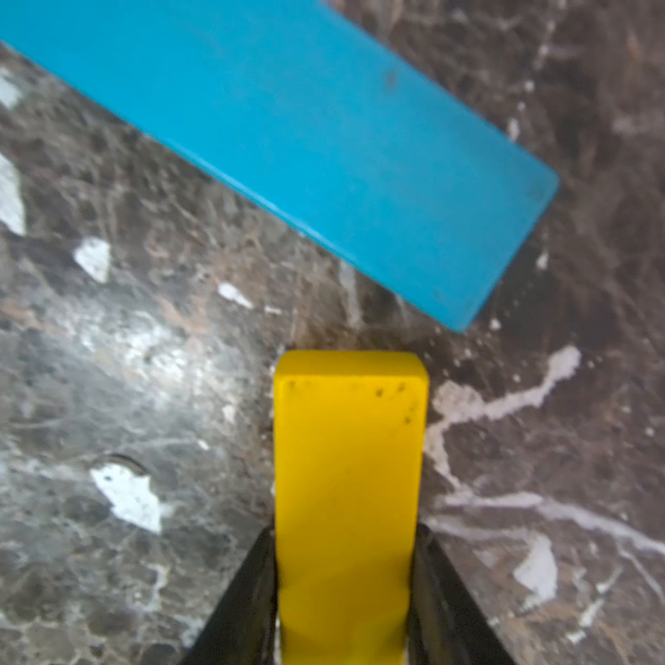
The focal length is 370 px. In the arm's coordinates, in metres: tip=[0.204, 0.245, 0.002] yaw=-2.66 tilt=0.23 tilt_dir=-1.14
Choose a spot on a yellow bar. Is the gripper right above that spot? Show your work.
Yellow bar: at (348, 460)
Where the gripper would land: (343, 545)
Error right in the image: about 0.000 m
Error up in the image: about 0.030 m
Image right, in the arm's axes = (cos(yaw), sin(yaw)) = (cos(-2.66), sin(-2.66)) = (-0.886, -0.463)
Image up, in the arm's axes = (-sin(yaw), cos(yaw)) = (0.463, -0.886)
Move = error right * image right + error up * image up = 0.000 * (-0.886, -0.463) + 0.030 * (0.463, -0.886) = (0.014, -0.027) m
Target = tip + move = (0.204, 0.245) + (0.014, -0.027) = (0.218, 0.218) m
Length of the move = sqrt(0.014^2 + (-0.027)^2) = 0.030 m
Lined up (within 0.02 m)? 0.030 >= 0.02, so no
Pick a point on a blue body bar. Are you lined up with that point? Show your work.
Blue body bar: at (273, 132)
Where the gripper would land: (343, 545)
Error right in the image: about -0.012 m
Error up in the image: about 0.087 m
Image right, in the arm's axes = (cos(yaw), sin(yaw)) = (cos(-2.66), sin(-2.66)) = (-0.886, -0.463)
Image up, in the arm's axes = (-sin(yaw), cos(yaw)) = (0.463, -0.886)
Move = error right * image right + error up * image up = -0.012 * (-0.886, -0.463) + 0.087 * (0.463, -0.886) = (0.051, -0.072) m
Target = tip + move = (0.204, 0.245) + (0.051, -0.072) = (0.255, 0.173) m
Length of the move = sqrt(0.051^2 + (-0.072)^2) = 0.088 m
Lined up (within 0.02 m)? 0.088 >= 0.02, so no
